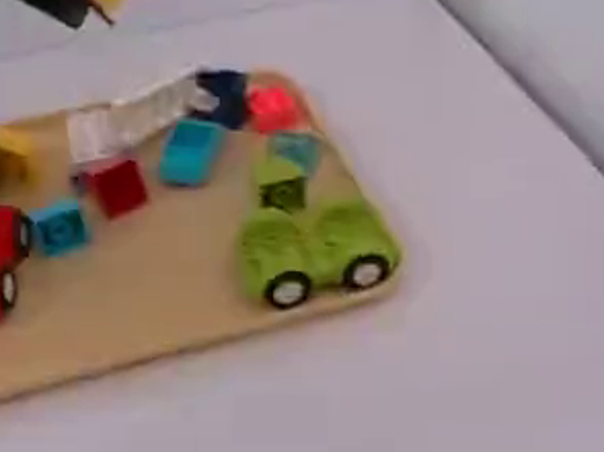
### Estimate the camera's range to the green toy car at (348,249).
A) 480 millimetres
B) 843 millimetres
A

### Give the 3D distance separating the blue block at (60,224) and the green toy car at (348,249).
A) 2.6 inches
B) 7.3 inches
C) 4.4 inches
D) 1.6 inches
B

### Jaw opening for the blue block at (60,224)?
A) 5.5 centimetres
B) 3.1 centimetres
B

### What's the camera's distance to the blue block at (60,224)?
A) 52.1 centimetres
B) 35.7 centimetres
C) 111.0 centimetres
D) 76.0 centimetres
A

